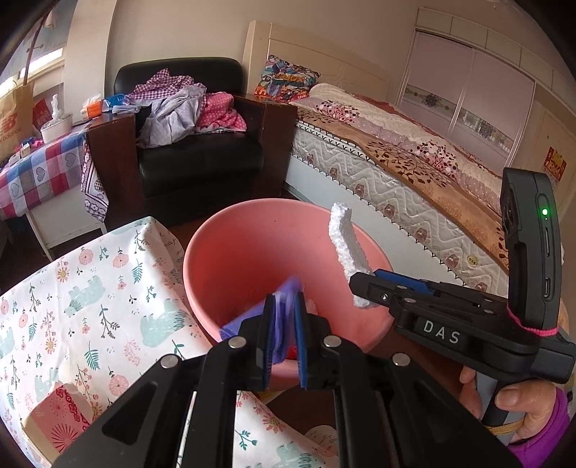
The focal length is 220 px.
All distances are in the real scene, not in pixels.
Between point 438,115 and point 163,319, what's the distance?
318.5 centimetres
which one closer to camera, point 208,94 or point 421,260?
Point 421,260
How far is point 334,145 from where the picture was taken?
87.8 centimetres
distance camera point 438,115
194.1 centimetres
Camera distance of point 163,319?
17.8 centimetres
Could you estimate how far point 179,102 is from the camera?
75.5 centimetres
